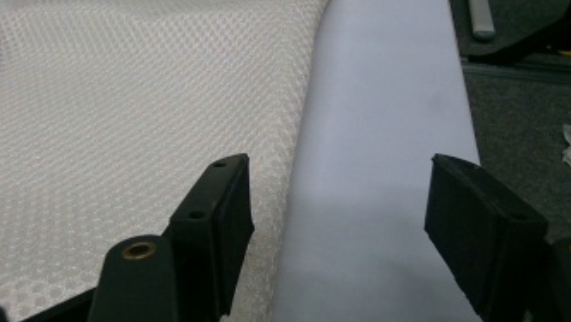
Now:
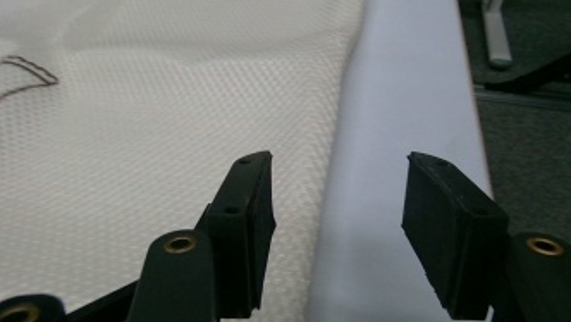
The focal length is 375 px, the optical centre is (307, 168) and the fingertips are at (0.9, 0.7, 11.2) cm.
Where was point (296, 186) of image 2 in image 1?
[264, 144]
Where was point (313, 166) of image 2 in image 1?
[283, 122]
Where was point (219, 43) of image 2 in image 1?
out of view
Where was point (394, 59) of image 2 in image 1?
[373, 12]
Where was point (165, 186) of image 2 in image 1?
[120, 151]
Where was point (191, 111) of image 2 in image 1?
[150, 69]
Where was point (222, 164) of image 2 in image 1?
[183, 126]
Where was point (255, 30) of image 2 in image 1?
out of view
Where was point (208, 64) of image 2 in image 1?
[168, 18]
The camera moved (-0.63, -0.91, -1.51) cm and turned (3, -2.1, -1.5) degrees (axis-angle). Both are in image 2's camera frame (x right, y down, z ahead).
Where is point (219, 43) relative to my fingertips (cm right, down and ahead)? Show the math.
Match in image 1: out of view, so can't triangulate
Depth by eye ≈ 24.1 cm
Right of the camera = (x - centre x) · depth / focal length = (219 - 307) · 24.1 / 375 = -5.7 cm
Down from the camera = (y - centre y) · depth / focal length = (43 - 168) · 24.1 / 375 = -8.0 cm
Offset = (right, down, depth) - fingertips = (-5.7, -8.0, 24.1) - (0.9, 0.7, 11.2) = (-6.6, -8.7, 12.9) cm
If I closed now, would that point be between the fingertips? no
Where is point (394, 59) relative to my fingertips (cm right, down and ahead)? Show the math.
Match in image 1: (373, 12)
Lens distortion: small
With the camera's turn undone = (373, 12) rotated by (-3, 2.1, 1.5) degrees = (390, 35)
Shift in y = 35 - 59 = -24 px
Pixels from centre = 35 - 168 = -133 px
Depth = (focal length · move down - pixels from centre · move ahead) / shift = (375 · (-0.91) - (-133) · (-1.51)) / (-24) = (-341.25 - 200.83) / (-24) = -542.08 / (-24) = 22.6 cm
Right of the camera = (x - centre x) · depth / focal length = (394 - 307) · 22.6 / 375 = 5.2 cm
Down from the camera = (y - centre y) · depth / focal length = (59 - 168) · 22.6 / 375 = -6.6 cm
Offset = (right, down, depth) - fingertips = (5.2, -6.6, 22.6) - (0.9, 0.7, 11.2) = (4.3, -7.3, 11.4) cm
If I closed now, would that point be between the fingertips? no
